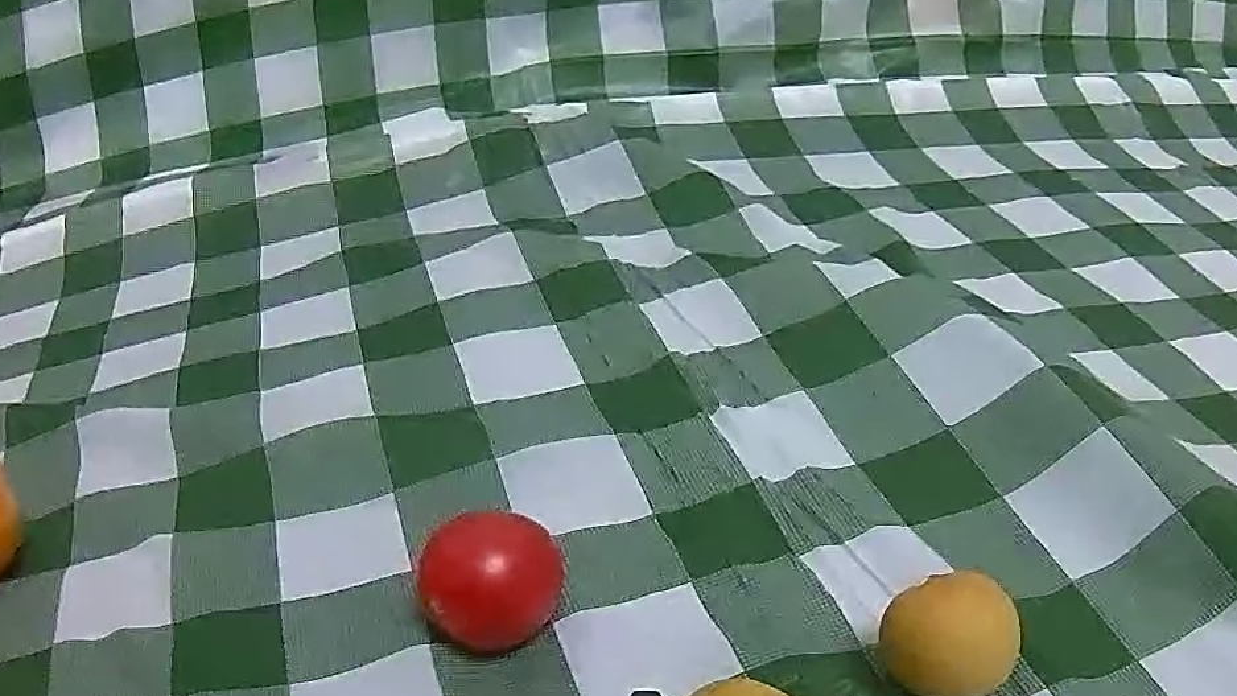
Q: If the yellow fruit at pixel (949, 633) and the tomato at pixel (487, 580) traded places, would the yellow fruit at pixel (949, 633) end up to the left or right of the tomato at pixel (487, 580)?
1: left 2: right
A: 1: left
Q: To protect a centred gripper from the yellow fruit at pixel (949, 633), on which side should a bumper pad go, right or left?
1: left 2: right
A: 2: right
